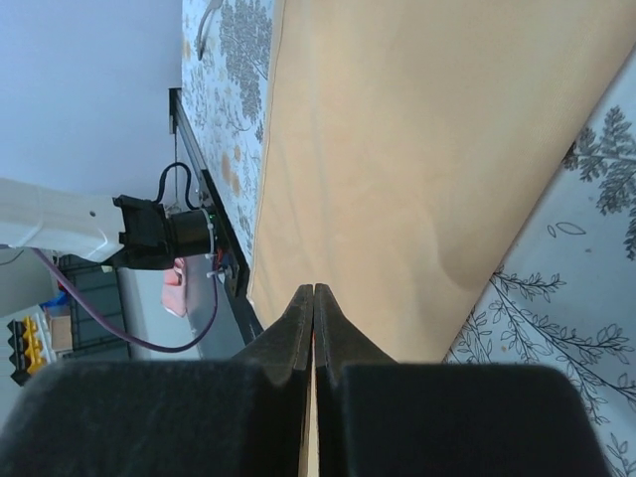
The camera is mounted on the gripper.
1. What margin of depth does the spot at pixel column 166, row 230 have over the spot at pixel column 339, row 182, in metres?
0.248 m
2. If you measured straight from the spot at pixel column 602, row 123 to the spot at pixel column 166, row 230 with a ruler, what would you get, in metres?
0.472 m
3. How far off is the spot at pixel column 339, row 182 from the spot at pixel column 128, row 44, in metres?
0.547 m
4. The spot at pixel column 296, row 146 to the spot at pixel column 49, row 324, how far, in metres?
2.662 m
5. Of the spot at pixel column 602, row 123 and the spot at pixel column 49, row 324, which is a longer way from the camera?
The spot at pixel column 49, row 324
